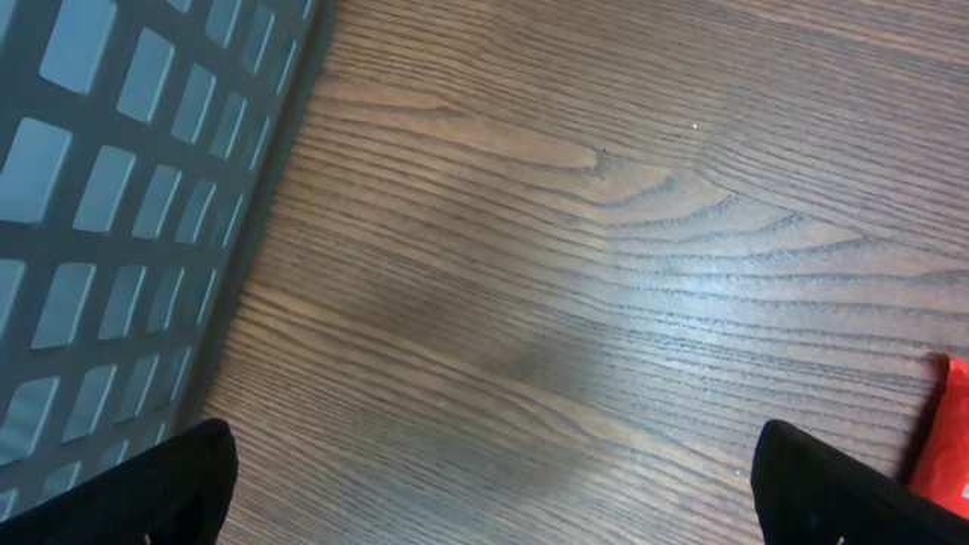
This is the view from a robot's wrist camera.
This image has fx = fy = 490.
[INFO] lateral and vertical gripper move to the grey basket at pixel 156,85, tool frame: Left 3.9 in; up 2.3 in
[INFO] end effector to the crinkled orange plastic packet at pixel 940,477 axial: 3.1 in
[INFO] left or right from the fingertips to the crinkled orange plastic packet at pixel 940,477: Right
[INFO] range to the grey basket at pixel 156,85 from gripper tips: 5.6 in
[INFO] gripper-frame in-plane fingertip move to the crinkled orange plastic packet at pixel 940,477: Right 7.7 in; down 3.8 in
